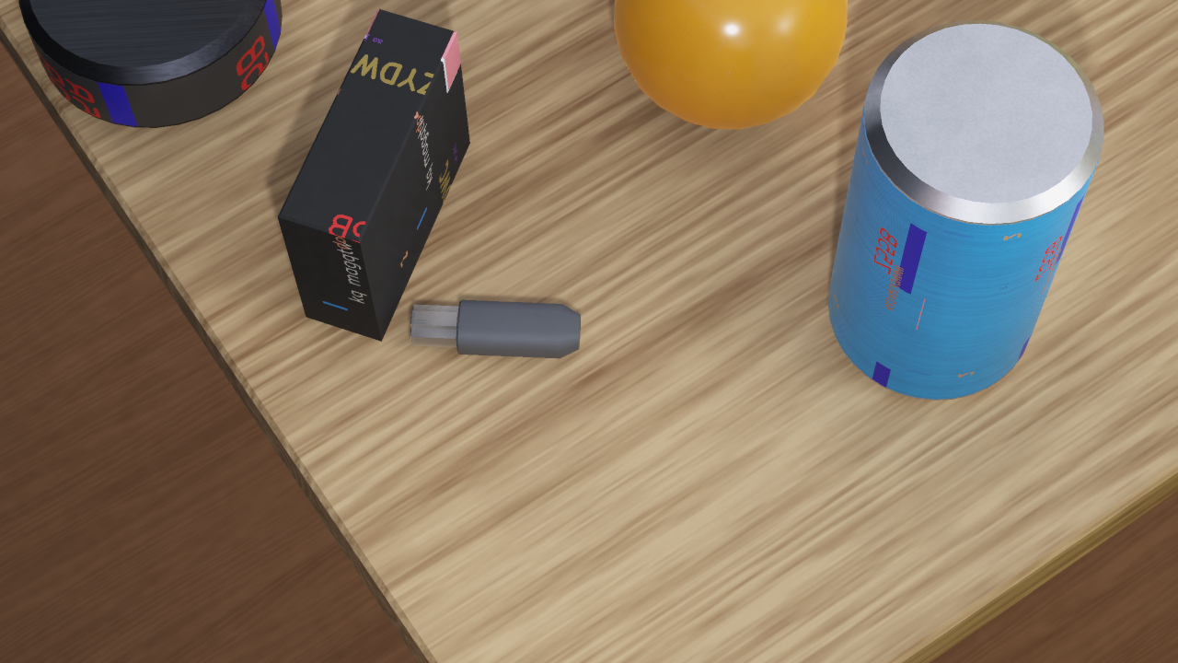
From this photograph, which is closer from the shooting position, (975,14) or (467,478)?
(467,478)

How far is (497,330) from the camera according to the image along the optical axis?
688mm

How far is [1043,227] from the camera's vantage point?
593 millimetres

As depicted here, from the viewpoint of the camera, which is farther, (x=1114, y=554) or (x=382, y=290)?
(x=1114, y=554)

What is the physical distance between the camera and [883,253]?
62.2 cm

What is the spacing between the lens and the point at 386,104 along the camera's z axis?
662 mm

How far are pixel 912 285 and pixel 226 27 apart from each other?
0.810 ft

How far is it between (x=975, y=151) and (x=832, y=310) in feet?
0.372

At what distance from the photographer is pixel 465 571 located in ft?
2.185

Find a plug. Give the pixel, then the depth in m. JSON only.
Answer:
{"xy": [498, 328], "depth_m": 0.688}

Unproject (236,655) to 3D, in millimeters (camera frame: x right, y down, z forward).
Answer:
(-250, 229, 1536)

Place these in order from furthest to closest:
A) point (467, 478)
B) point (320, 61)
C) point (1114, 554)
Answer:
point (1114, 554) > point (320, 61) > point (467, 478)

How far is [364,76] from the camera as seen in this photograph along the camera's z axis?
666mm

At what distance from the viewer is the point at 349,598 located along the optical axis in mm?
1554

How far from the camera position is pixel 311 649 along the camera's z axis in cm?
153.8

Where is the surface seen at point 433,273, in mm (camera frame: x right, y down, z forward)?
(-51, -19, 712)

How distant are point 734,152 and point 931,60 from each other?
0.454 feet
